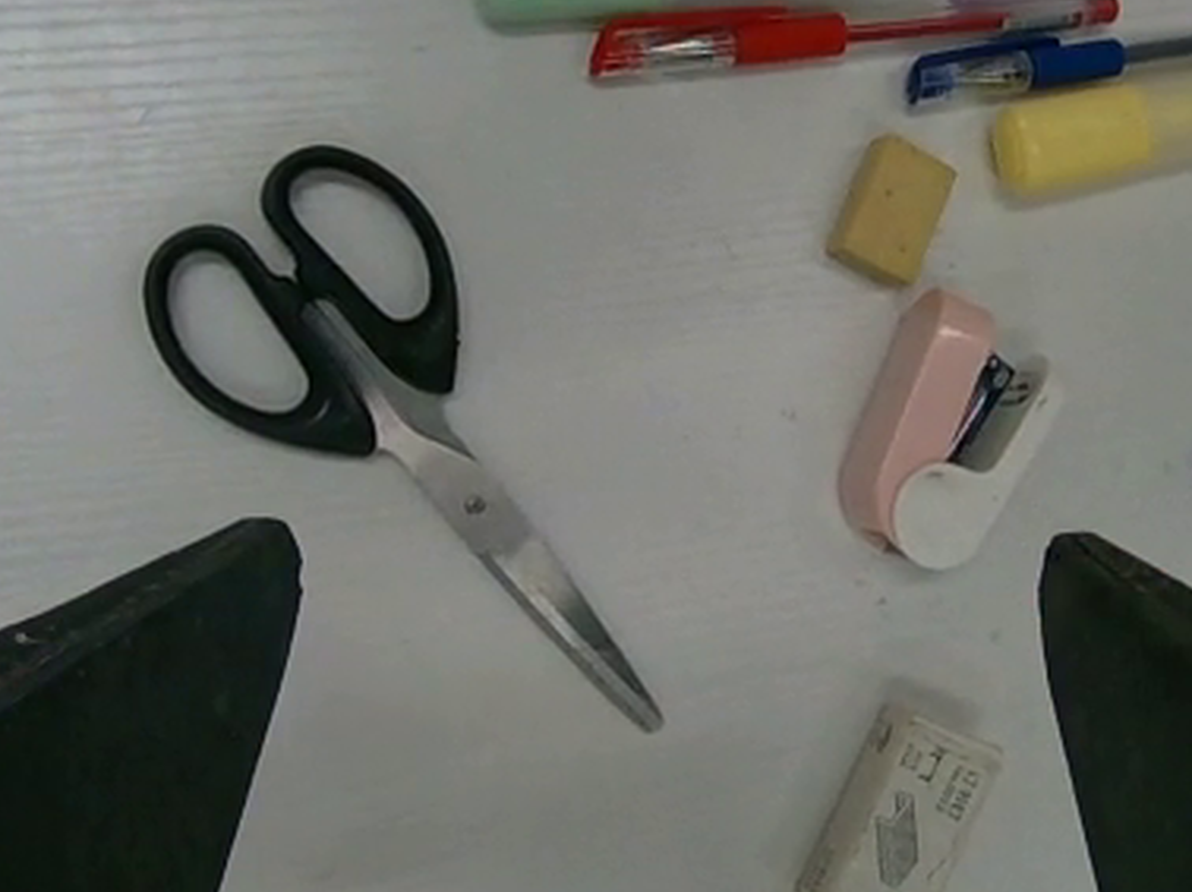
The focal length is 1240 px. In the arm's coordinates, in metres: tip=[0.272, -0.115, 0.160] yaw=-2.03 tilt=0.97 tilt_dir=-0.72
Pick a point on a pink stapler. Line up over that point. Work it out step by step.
Pink stapler: pixel (941, 423)
Where the gripper would land: (468, 504)
Gap right in the image: about 0.110 m
Gap up in the image: about 0.020 m
Image right, in the arm's axes = (cos(yaw), sin(yaw)) = (cos(-2.03), sin(-2.03)) = (-0.443, -0.896)
Image up, in the arm's axes = (-sin(yaw), cos(yaw)) = (0.896, -0.443)
Move = gap right * image right + gap up * image up = 0.110 * (-0.443, -0.896) + 0.020 * (0.896, -0.443) = (-0.031, -0.107) m
Goal = tip + move = (0.272, -0.115) + (-0.031, -0.107) = (0.241, -0.222) m
Distance to move = sqrt((-0.031)^2 + (-0.107)^2) = 0.111 m
Lined up before moving (within 0.02 m)? 0.111 >= 0.02, so no
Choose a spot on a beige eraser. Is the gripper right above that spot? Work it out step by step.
Beige eraser: pixel (894, 209)
Where the gripper would land: (468, 504)
Gap right in the image: about 0.101 m
Gap up in the image: about 0.072 m
Image right, in the arm's axes = (cos(yaw), sin(yaw)) = (cos(-2.03), sin(-2.03)) = (-0.443, -0.896)
Image up, in the arm's axes = (-sin(yaw), cos(yaw)) = (0.896, -0.443)
Move = gap right * image right + gap up * image up = 0.101 * (-0.443, -0.896) + 0.072 * (0.896, -0.443) = (0.020, -0.122) m
Goal = tip + move = (0.272, -0.115) + (0.020, -0.122) = (0.292, -0.237) m
Distance to move = sqrt(0.020^2 + (-0.122)^2) = 0.124 m
Lined up (within 0.02 m)? 0.124 >= 0.02, so no
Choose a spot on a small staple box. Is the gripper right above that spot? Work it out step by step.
Small staple box: pixel (903, 817)
Where the gripper would land: (468, 504)
Gap right in the image: about 0.107 m
Gap up in the image: about -0.078 m
Image right, in the arm's axes = (cos(yaw), sin(yaw)) = (cos(-2.03), sin(-2.03)) = (-0.443, -0.896)
Image up, in the arm's axes = (-sin(yaw), cos(yaw)) = (0.896, -0.443)
Move = gap right * image right + gap up * image up = 0.107 * (-0.443, -0.896) + (-0.078) * (0.896, -0.443) = (-0.117, -0.061) m
Goal = tip + move = (0.272, -0.115) + (-0.117, -0.061) = (0.155, -0.176) m
Distance to move = sqrt((-0.117)^2 + (-0.061)^2) = 0.132 m
Lined up (within 0.02 m)? 0.132 >= 0.02, so no
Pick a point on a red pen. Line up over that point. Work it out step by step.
Red pen: pixel (815, 36)
Where the gripper would land: (468, 504)
Gap right in the image: about 0.081 m
Gap up in the image: about 0.115 m
Image right, in the arm's axes = (cos(yaw), sin(yaw)) = (cos(-2.03), sin(-2.03)) = (-0.443, -0.896)
Image up, in the arm's axes = (-sin(yaw), cos(yaw)) = (0.896, -0.443)
Move = gap right * image right + gap up * image up = 0.081 * (-0.443, -0.896) + 0.115 * (0.896, -0.443) = (0.067, -0.124) m
Goal = tip + move = (0.272, -0.115) + (0.067, -0.124) = (0.339, -0.239) m
Distance to move = sqrt(0.067^2 + (-0.124)^2) = 0.141 m
Lined up before moving (within 0.02 m)? 0.141 >= 0.02, so no
